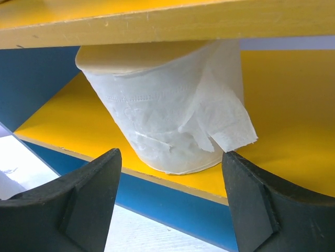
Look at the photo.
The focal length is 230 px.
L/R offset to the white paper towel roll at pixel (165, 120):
3 millimeters left
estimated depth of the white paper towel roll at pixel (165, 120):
138 millimeters
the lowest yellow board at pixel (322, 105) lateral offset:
131 millimeters right
